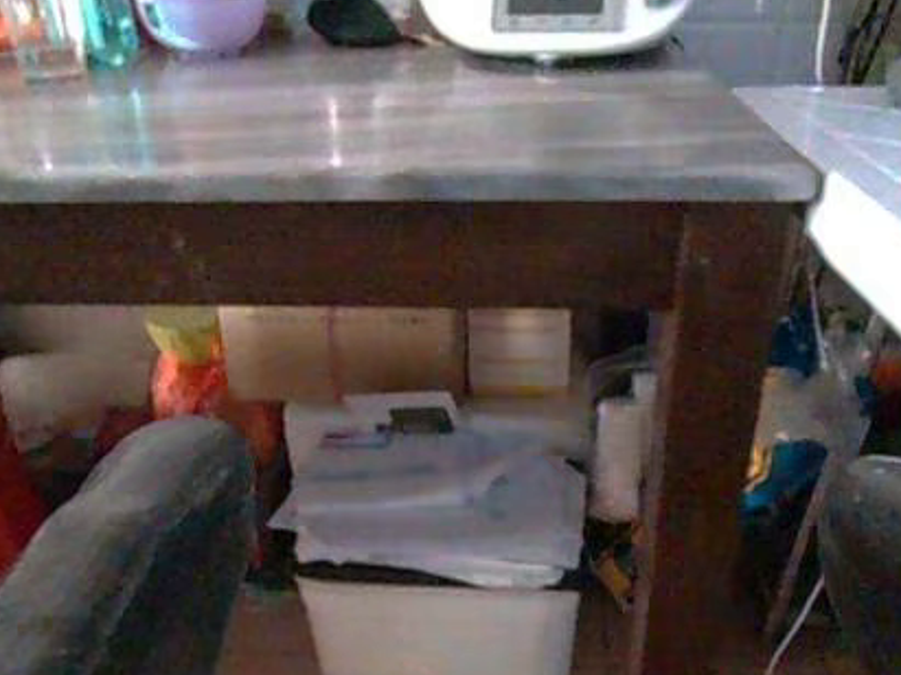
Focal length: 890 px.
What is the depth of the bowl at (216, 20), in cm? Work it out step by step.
True span ≈ 11.5 cm
Edges: (141, 20), (261, 20)
Apparent span = 261 − 141 = 120 px
Depth = focal length × true span / apparent span = 890 × 11.5 / 120 = 85.3 cm
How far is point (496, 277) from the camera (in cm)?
52.2
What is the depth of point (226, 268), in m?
0.530
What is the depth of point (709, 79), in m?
0.724
